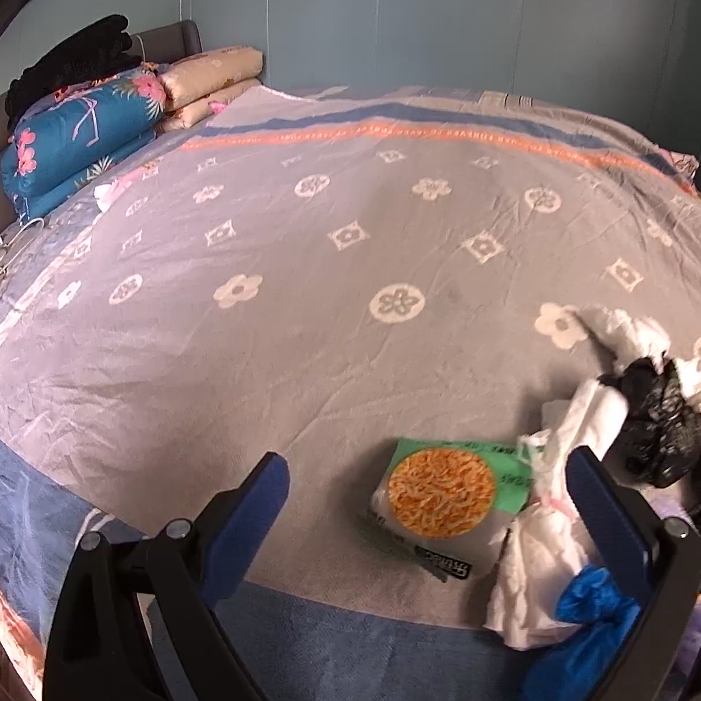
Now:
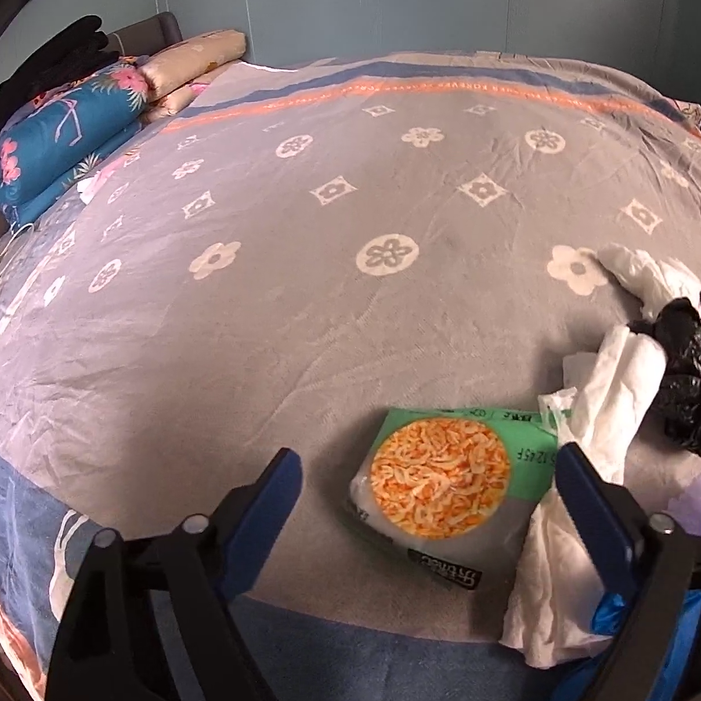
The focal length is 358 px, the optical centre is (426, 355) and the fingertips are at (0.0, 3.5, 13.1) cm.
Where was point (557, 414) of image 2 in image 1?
[532, 449]
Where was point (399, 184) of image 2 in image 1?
[408, 236]
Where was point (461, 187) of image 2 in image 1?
[464, 242]
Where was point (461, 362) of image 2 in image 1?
[458, 403]
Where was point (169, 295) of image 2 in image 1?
[194, 319]
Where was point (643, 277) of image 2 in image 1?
[617, 335]
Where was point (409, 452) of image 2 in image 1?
[418, 473]
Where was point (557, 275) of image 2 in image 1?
[543, 330]
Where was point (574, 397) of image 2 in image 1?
[548, 437]
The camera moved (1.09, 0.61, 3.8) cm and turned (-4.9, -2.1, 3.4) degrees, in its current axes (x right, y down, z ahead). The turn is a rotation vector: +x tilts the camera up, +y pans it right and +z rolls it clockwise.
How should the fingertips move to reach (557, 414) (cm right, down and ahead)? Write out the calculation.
In image 1: (532, 449)
Lens distortion: small
Corrected for the turn = (532, 449) rotated by (4.9, 2.1, -3.4) degrees = (549, 411)
Disparity in x = 549 - 557 = -8 px, too small to triangulate
Depth: about 13.6 cm
Right of the camera: about 5.3 cm
Down from the camera: about 2.4 cm
From the fingertips = (right, down, depth) - fingertips = (5.3, 2.4, 13.6) - (0.0, 3.5, 13.1) = (5.3, -1.1, 0.5) cm
Is that point where the fingertips would close? no
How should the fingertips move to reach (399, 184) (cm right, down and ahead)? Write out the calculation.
In image 1: (408, 236)
Lens distortion: too large to triangulate
Depth: about 29.1 cm
Right of the camera: about -2.4 cm
Down from the camera: about -15.1 cm
From the fingertips = (right, down, depth) - fingertips = (-2.4, -15.1, 29.1) - (0.0, 3.5, 13.1) = (-2.4, -18.6, 16.0) cm
Is that point where the fingertips would close? no
